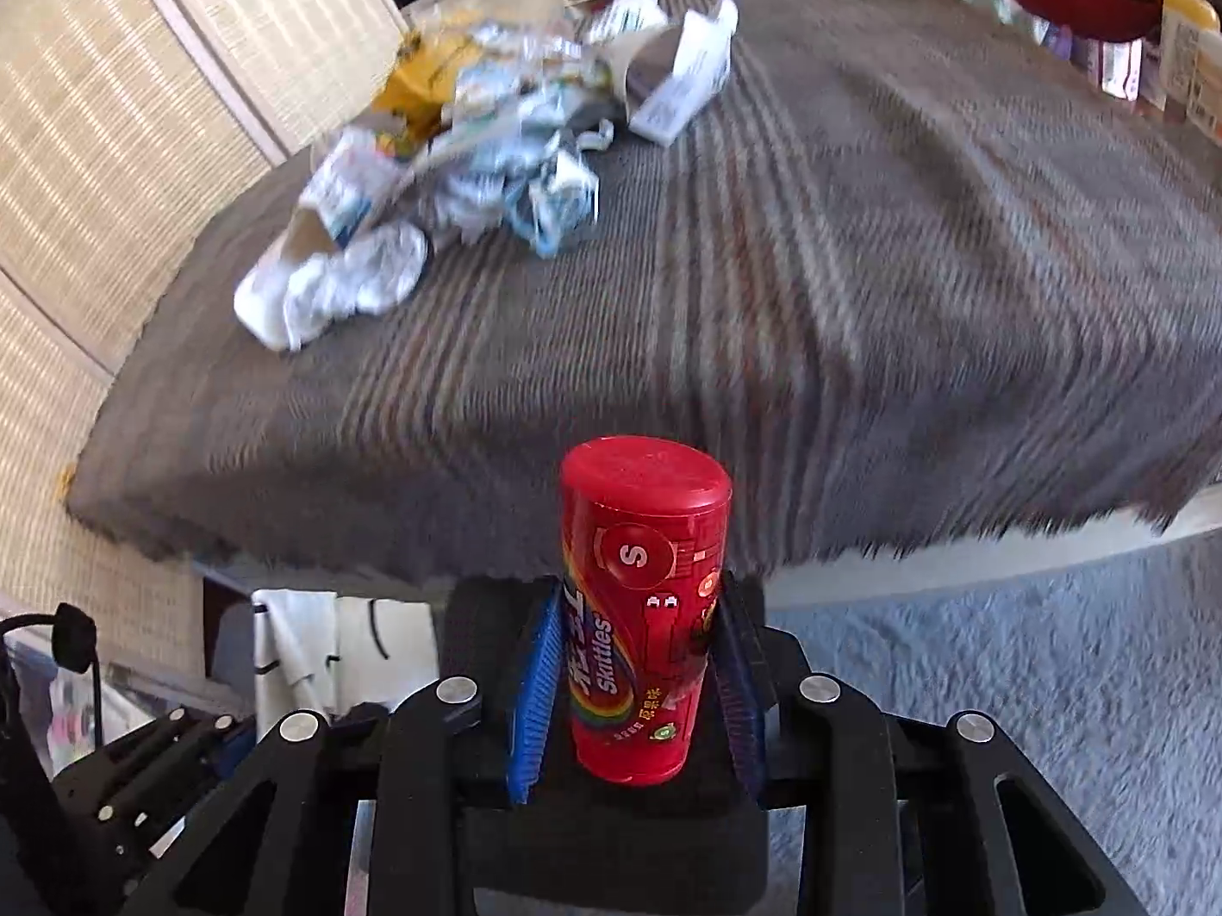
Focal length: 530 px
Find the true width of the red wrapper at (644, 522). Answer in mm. 30
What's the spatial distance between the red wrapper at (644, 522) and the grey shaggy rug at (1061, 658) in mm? 519
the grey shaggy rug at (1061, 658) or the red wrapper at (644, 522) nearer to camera red wrapper
